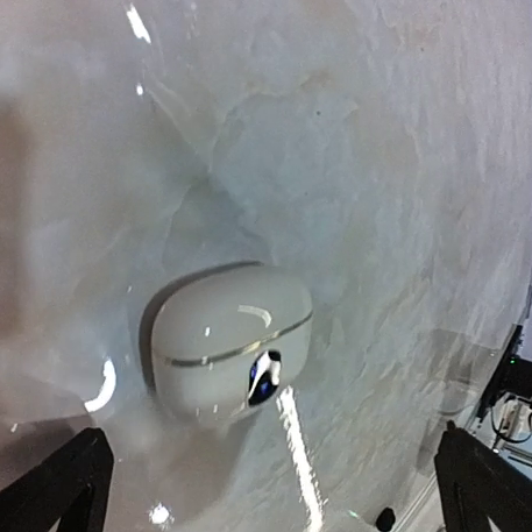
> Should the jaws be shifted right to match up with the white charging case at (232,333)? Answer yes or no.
No
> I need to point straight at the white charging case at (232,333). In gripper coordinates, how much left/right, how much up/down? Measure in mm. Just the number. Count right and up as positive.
-10, 28
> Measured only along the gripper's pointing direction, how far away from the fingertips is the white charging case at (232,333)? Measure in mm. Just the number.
18
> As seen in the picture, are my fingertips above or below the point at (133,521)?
Above
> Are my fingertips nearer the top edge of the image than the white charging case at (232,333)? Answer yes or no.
No
